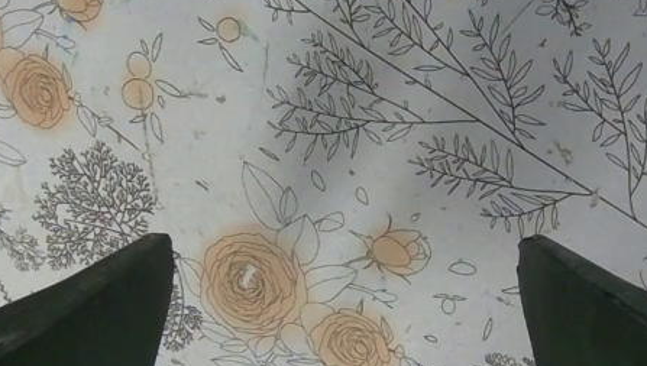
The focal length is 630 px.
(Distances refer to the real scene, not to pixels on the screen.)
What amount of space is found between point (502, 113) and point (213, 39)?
96 mm

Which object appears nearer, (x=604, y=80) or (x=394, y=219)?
(x=604, y=80)

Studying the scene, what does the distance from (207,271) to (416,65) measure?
10.5 centimetres

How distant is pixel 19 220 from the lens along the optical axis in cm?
25.1

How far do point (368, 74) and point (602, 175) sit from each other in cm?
7.6

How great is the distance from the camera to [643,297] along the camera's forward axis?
10.0cm

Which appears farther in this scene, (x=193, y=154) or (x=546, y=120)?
(x=193, y=154)

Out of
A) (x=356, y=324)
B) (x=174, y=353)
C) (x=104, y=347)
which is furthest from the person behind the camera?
(x=174, y=353)

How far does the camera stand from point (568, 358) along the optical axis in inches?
4.51

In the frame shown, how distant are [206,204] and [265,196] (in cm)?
2.3

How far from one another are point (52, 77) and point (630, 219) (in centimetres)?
20.1

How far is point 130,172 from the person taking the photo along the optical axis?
230 mm

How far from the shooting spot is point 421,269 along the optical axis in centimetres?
20.5

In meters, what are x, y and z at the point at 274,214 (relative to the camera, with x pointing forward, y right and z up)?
(0.216, -0.017, -0.011)

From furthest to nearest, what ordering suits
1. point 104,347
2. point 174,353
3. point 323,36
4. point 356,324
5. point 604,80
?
point 174,353, point 356,324, point 323,36, point 604,80, point 104,347

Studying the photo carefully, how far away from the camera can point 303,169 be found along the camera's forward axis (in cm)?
20.9

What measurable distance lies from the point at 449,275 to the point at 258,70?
91 mm

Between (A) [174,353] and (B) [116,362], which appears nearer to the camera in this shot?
(B) [116,362]

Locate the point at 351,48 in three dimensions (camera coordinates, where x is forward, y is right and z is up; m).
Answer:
(0.195, 0.009, 0.042)

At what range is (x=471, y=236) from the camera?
19.7cm

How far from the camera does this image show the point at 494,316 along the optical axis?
7.91 inches

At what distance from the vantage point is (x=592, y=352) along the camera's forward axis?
0.103m

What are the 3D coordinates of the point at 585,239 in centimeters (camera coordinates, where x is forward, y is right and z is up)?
(18.6, 7.9, -1.7)
